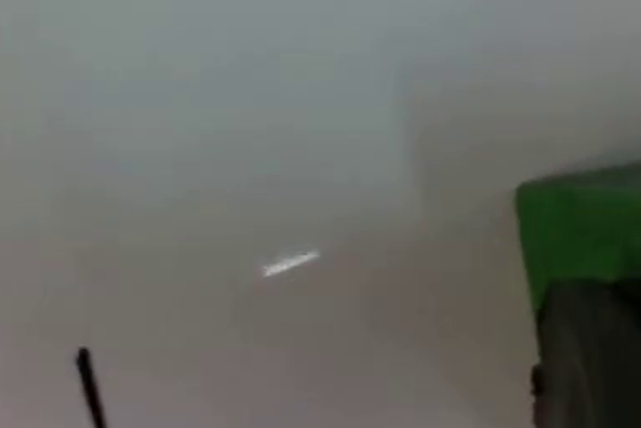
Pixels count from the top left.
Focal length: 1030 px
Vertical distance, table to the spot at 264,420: 0.000 metres.
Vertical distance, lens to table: 0.146 metres.
